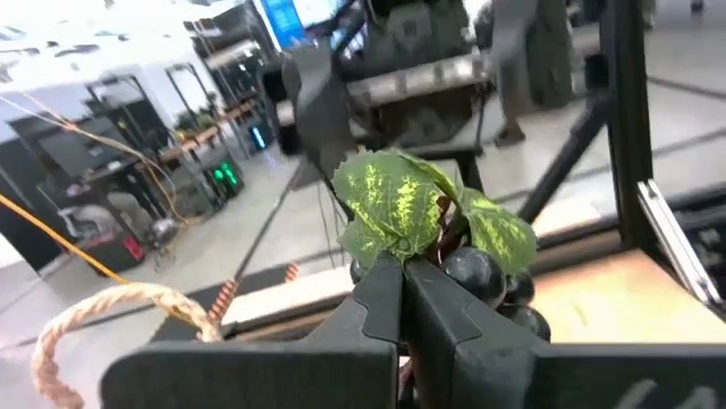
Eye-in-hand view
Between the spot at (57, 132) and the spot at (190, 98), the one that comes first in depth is the spot at (57, 132).
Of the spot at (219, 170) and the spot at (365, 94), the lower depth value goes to the spot at (365, 94).
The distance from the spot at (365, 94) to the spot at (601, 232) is 0.52 m.
